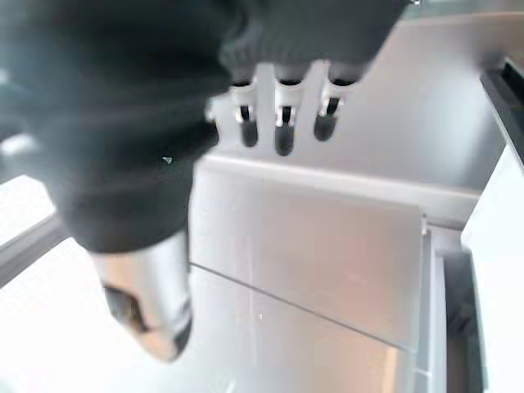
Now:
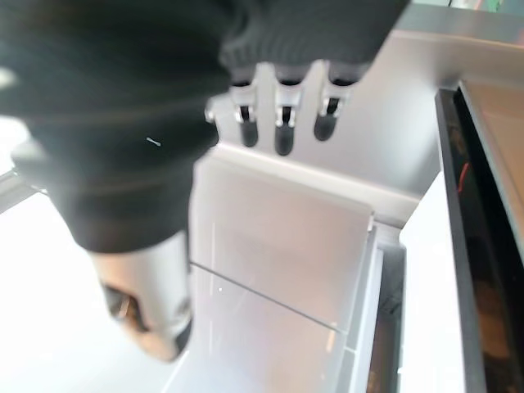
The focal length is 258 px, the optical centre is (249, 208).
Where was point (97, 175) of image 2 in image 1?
on the gripper
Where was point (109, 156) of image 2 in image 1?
on the gripper
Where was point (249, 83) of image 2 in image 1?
on the gripper
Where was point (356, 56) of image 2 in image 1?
on the gripper
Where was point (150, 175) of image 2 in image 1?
on the gripper
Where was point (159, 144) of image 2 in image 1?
on the gripper
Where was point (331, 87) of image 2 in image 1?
on the gripper
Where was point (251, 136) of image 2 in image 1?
on the gripper
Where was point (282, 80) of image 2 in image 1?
on the gripper
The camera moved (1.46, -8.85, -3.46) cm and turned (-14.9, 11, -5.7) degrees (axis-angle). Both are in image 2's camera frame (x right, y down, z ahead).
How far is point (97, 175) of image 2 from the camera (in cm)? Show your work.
Match in image 1: it moves with the camera, so can't triangulate
Estimated depth ≈ 6.1 cm
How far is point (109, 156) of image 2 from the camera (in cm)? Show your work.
Match in image 1: it moves with the camera, so can't triangulate
Estimated depth ≈ 6.0 cm
